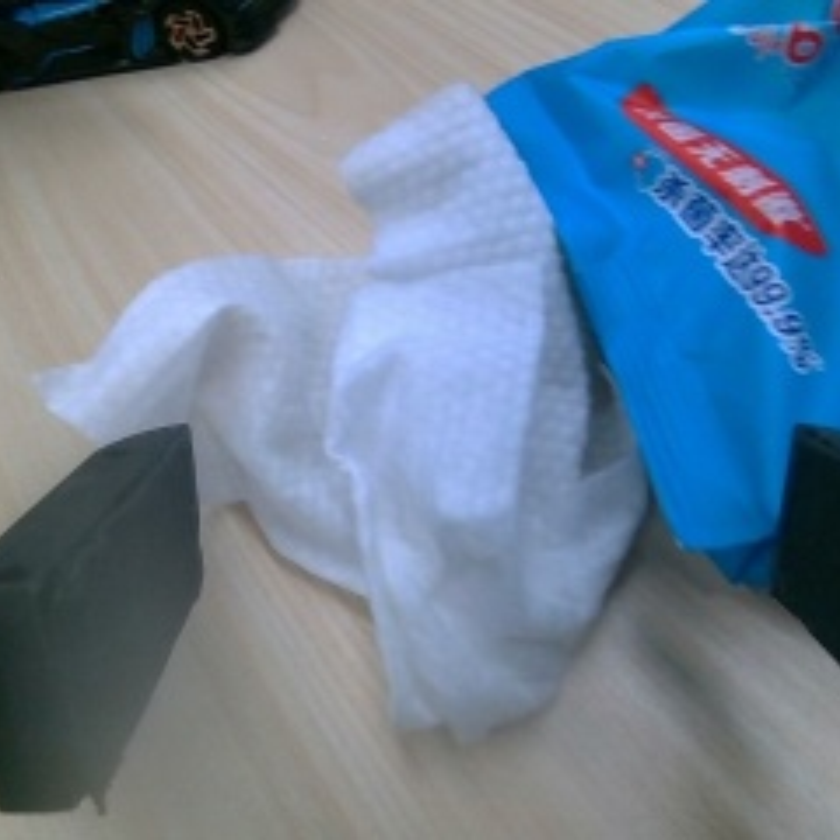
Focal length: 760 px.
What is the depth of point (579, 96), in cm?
14.7
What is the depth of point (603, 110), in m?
0.143
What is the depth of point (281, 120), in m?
0.244
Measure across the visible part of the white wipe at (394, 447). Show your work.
True size ≈ 9.7 cm
Endpoints: (269, 259), (554, 687)
Size in pixels = sqrt((554 - 269)^2 + (687 - 259)^2) = 514 px
